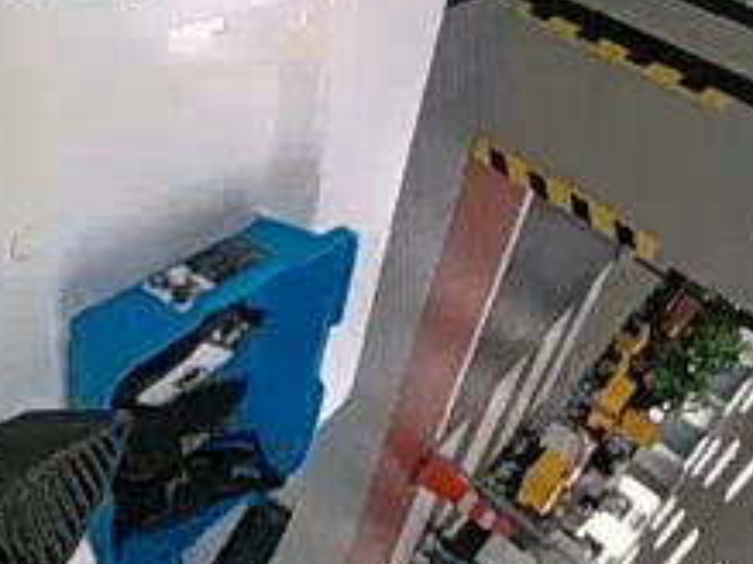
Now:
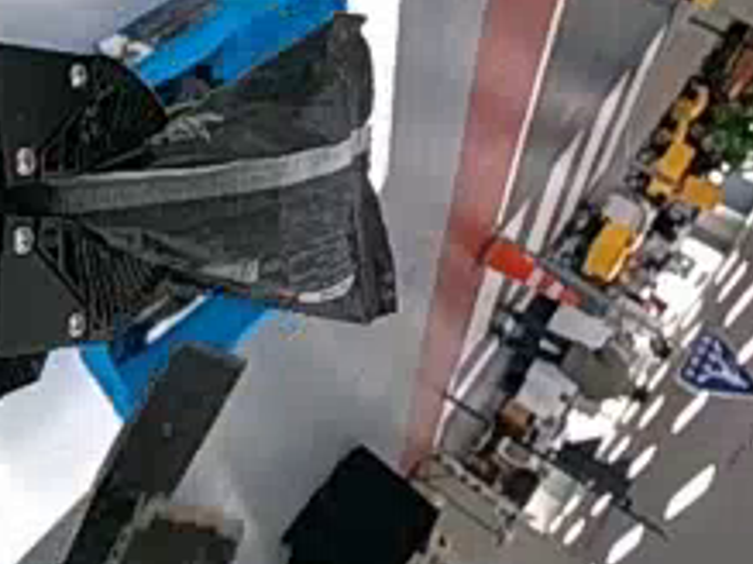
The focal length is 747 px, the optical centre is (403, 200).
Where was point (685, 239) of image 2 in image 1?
[623, 476]
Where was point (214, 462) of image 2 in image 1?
out of view
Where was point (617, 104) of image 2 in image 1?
[561, 334]
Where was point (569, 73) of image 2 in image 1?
[518, 298]
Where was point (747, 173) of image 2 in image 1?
[687, 414]
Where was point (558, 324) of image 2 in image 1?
[488, 558]
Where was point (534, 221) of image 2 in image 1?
[472, 442]
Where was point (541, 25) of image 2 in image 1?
[496, 252]
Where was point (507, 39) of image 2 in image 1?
[463, 262]
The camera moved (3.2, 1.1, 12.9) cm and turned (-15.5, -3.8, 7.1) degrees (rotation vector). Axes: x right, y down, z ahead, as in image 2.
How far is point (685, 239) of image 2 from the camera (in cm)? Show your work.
Same point in image 1: (623, 476)
Lens distortion: small
Corrected for the turn = (623, 476) rotated by (15.5, 3.8, -7.1) degrees = (684, 236)
Disparity in y = 236 − 239 = -3 px, too small to triangulate
Depth by eye ≈ 863.5 cm
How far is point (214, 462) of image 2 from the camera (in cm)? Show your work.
Same point in image 1: out of view, so can't triangulate
Depth by eye ≈ 305.0 cm
